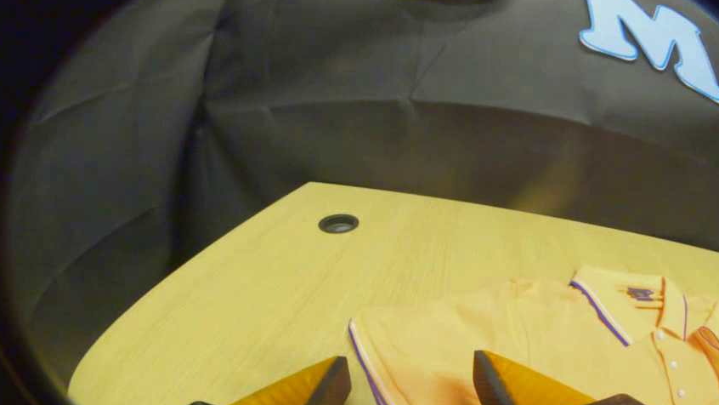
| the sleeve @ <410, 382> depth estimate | 5.5 inches. |
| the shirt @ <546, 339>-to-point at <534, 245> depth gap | 5.5 inches. |
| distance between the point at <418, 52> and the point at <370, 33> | 4.3 inches. |
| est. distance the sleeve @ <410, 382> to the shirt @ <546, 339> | 4.5 inches. |
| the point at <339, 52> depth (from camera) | 18.2 inches. |
